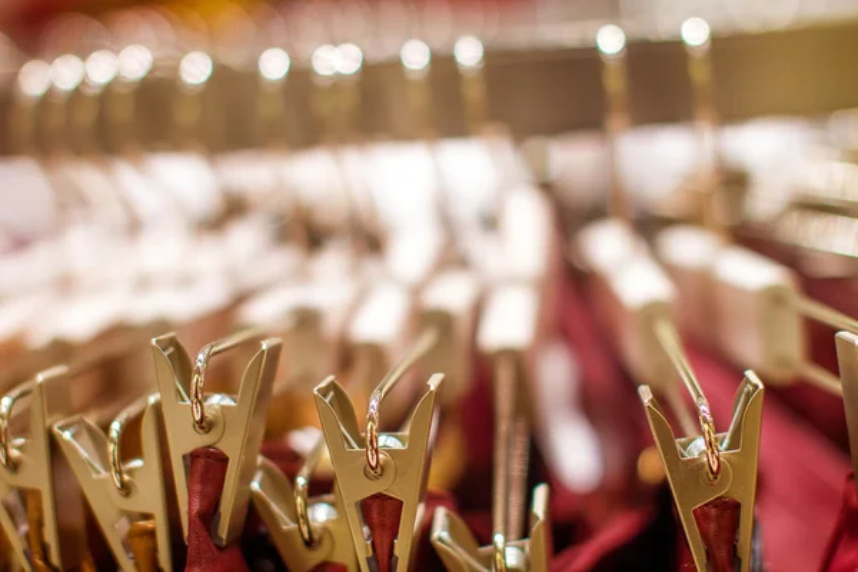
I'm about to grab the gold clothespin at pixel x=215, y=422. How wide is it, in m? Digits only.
0.028
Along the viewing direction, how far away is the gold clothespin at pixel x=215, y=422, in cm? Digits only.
31.6
